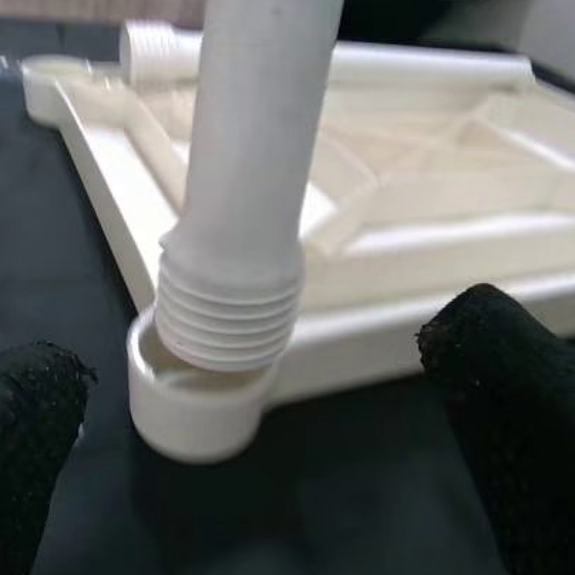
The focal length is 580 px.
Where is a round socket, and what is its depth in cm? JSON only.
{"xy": [187, 403], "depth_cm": 18.9}
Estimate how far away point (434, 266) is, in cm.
28.1
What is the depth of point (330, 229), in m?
0.310
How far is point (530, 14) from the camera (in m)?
0.804
